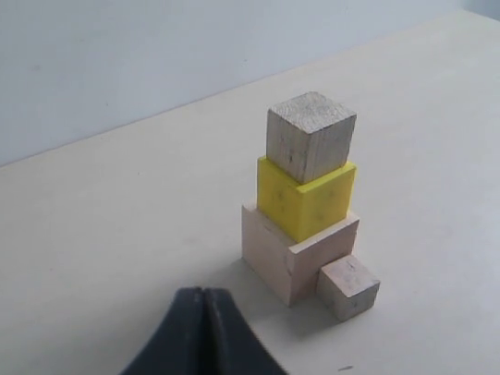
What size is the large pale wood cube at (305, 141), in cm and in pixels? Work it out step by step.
Physical size: about 7.0 cm
Endpoints: (297, 181), (317, 92)
Size in the image = sqrt((317 - 297)^2 + (181 - 92)^2) = 91 px
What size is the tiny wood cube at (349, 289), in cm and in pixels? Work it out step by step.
Physical size: about 5.2 cm
Endpoints: (329, 264), (366, 310)
Size in the image = sqrt((366 - 329)^2 + (310 - 264)^2) = 59 px
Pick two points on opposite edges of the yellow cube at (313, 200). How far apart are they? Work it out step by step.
Physical size: about 7.5 cm
Endpoints: (257, 197), (349, 203)
Size in the image = sqrt((349 - 257)^2 + (203 - 197)^2) = 92 px
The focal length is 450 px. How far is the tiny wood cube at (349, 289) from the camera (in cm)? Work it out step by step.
Depth = focal length * physical size / size in the image = 450 * 5.2 / 59 = 39.7 cm
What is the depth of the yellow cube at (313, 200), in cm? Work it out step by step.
Depth = focal length * physical size / size in the image = 450 * 7.5 / 92 = 36.7 cm
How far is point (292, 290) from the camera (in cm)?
39.9
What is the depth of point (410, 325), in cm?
39.7
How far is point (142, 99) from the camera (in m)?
0.638
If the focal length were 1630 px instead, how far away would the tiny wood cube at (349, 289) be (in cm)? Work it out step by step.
Depth = focal length * physical size / size in the image = 1630 * 5.2 / 59 = 143.7 cm
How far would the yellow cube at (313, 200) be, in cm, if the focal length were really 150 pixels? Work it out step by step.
Depth = focal length * physical size / size in the image = 150 * 7.5 / 92 = 12.2 cm
